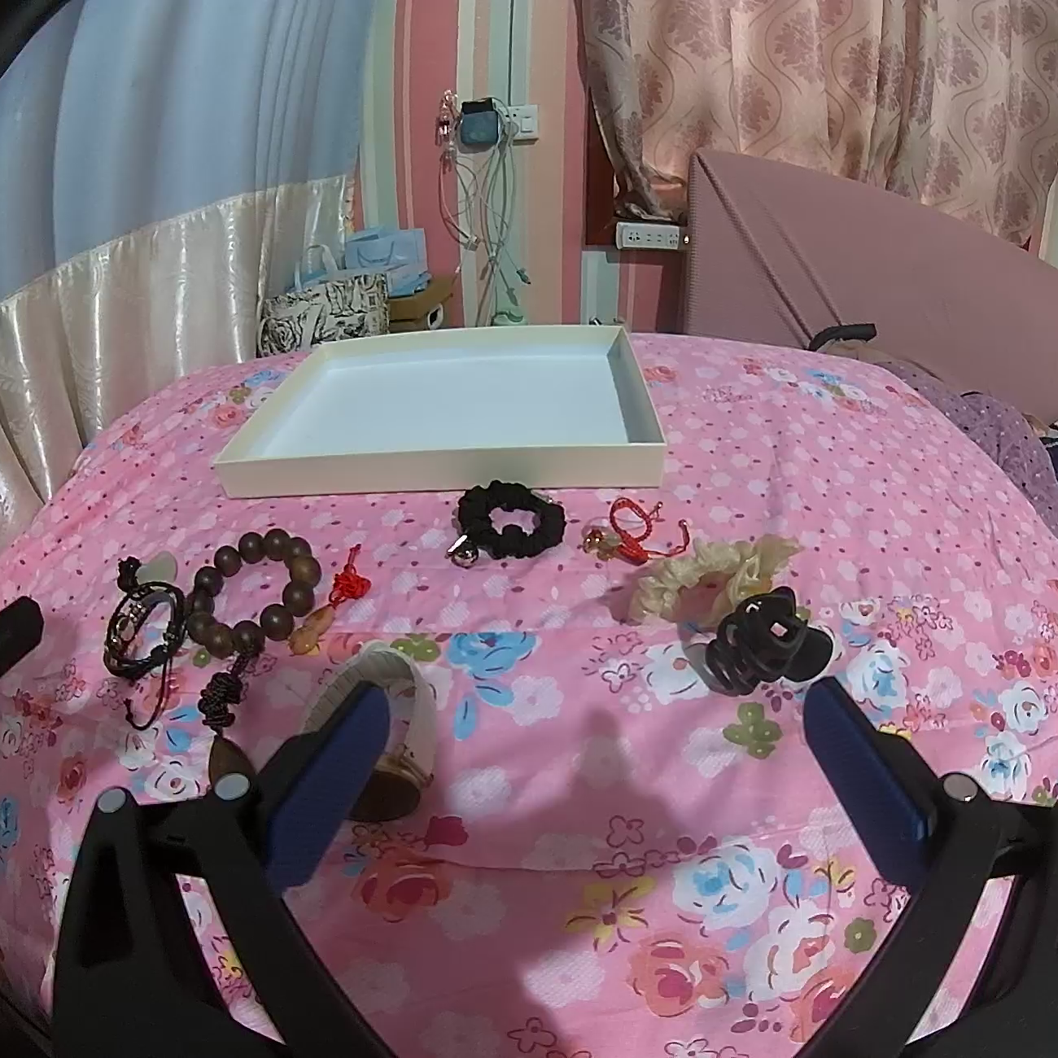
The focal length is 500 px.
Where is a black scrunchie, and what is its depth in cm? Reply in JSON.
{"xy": [477, 509], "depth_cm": 29.1}
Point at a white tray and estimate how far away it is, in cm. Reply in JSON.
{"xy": [535, 405], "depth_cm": 41.6}
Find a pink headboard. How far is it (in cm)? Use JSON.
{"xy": [789, 244], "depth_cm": 92.3}
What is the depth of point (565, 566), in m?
0.277
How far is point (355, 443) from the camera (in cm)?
36.7
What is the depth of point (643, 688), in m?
0.217
